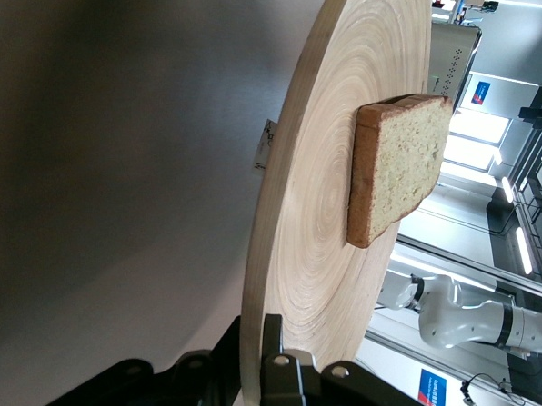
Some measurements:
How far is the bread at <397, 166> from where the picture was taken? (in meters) Looks like 0.230 meters.
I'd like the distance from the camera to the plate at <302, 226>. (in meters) Its depth is about 0.178 meters.
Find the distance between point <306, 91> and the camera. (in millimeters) The camera is 120 millimeters from point <306, 91>.
